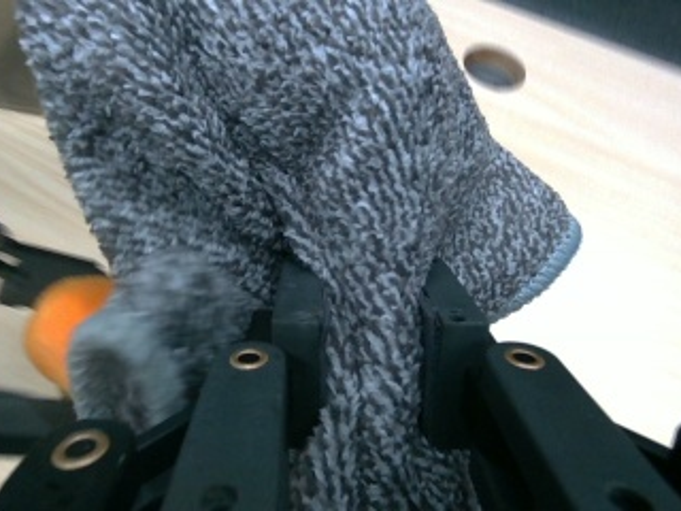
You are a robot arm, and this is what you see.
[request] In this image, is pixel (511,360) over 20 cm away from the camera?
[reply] no
